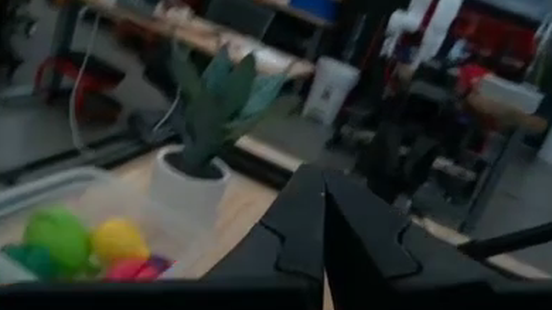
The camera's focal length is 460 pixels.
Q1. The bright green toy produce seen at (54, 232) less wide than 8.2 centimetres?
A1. yep

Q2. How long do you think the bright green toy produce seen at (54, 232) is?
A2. The longest visible dimension of the bright green toy produce seen at (54, 232) is 6.6 centimetres.

